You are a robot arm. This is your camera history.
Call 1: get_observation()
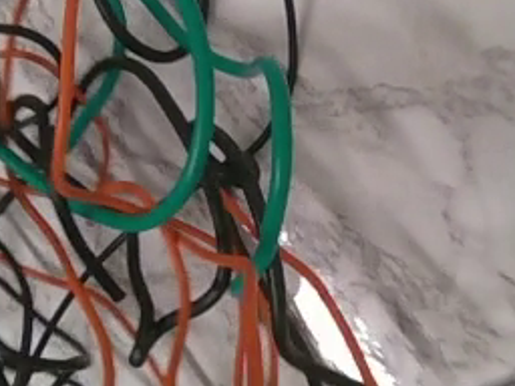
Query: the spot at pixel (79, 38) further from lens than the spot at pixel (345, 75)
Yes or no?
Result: yes
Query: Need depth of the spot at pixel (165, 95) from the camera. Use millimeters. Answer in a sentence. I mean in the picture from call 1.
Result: Relative to the camera, the spot at pixel (165, 95) sits at a depth of 168 mm.
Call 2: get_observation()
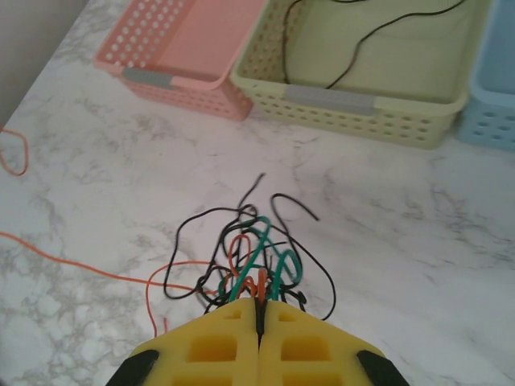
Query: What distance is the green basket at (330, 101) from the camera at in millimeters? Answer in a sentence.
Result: Along the camera's viewing axis, the green basket at (330, 101) is 271 mm out.
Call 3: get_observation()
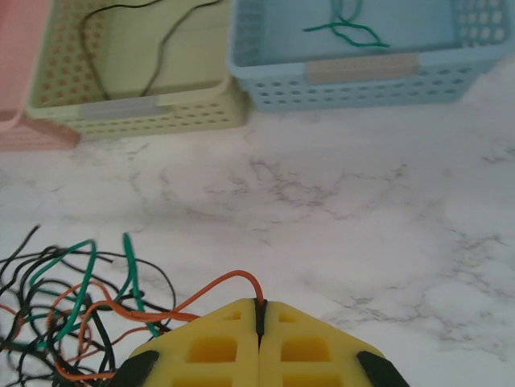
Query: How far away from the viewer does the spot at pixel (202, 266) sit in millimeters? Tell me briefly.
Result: The spot at pixel (202, 266) sits 308 mm from the camera.
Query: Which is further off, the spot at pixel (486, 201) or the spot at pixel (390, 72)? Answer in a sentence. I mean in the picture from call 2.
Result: Comparing the spot at pixel (390, 72) and the spot at pixel (486, 201), the more distant object is the spot at pixel (390, 72).
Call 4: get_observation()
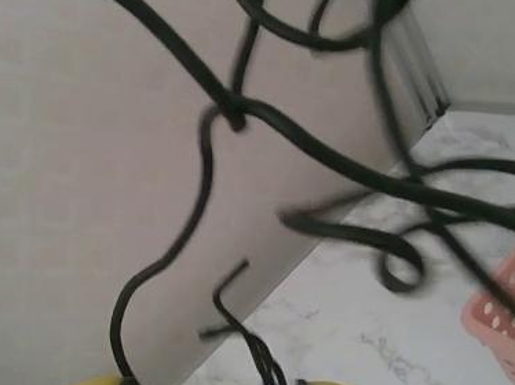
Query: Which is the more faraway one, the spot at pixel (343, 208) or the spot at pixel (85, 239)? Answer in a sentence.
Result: Of the spot at pixel (343, 208) and the spot at pixel (85, 239), the more distant from the viewpoint is the spot at pixel (343, 208).
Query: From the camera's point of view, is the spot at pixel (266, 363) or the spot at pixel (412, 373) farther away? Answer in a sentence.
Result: Comparing the spot at pixel (412, 373) with the spot at pixel (266, 363), the object at greater depth is the spot at pixel (266, 363).
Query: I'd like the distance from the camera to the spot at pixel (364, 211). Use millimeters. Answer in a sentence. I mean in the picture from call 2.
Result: From the lens, the spot at pixel (364, 211) is about 311 mm away.
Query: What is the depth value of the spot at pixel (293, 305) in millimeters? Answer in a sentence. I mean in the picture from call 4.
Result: The estimated depth of the spot at pixel (293, 305) from the camera is 601 mm.
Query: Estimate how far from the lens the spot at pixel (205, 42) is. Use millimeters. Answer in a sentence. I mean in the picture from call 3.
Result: From where the picture was taken, the spot at pixel (205, 42) is about 375 mm away.
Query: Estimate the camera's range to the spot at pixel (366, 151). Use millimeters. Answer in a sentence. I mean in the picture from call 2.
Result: The estimated depth of the spot at pixel (366, 151) from the camera is 332 mm.
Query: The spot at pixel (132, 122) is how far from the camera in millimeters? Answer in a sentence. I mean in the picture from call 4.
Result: The camera depth at the spot at pixel (132, 122) is 570 mm.
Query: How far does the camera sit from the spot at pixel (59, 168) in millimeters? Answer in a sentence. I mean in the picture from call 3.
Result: The camera sees the spot at pixel (59, 168) at a depth of 385 mm.
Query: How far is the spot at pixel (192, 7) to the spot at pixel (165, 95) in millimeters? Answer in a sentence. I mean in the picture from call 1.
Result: The Euclidean distance from the spot at pixel (192, 7) to the spot at pixel (165, 95) measures 30 mm.
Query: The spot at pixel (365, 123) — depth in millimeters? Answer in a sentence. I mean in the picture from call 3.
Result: The z-distance from the camera to the spot at pixel (365, 123) is 307 mm.
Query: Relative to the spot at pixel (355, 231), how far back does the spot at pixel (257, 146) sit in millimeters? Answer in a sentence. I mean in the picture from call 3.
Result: With the spot at pixel (355, 231) set to zero depth, the spot at pixel (257, 146) sits at 45 mm.
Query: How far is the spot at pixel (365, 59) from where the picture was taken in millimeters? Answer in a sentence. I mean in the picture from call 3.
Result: From the lens, the spot at pixel (365, 59) is about 231 mm away.
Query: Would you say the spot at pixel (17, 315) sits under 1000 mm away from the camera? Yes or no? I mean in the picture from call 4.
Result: yes
